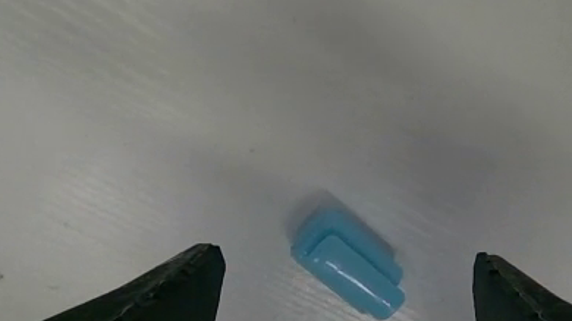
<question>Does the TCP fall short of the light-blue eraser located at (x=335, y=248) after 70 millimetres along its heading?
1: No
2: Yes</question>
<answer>1</answer>
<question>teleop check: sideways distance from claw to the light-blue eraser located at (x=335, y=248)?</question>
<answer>Left 6 millimetres.</answer>
